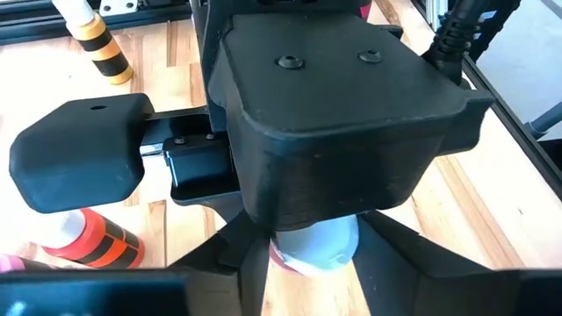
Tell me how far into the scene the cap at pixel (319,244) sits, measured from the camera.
around 86 mm
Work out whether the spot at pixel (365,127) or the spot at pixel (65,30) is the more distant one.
the spot at pixel (65,30)
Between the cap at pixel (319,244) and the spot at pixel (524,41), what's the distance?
around 2101 mm
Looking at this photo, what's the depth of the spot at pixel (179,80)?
around 347 mm
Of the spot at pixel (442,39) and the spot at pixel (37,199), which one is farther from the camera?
the spot at pixel (37,199)
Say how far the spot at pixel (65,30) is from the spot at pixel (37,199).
around 415 mm
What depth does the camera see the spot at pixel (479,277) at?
around 43 mm
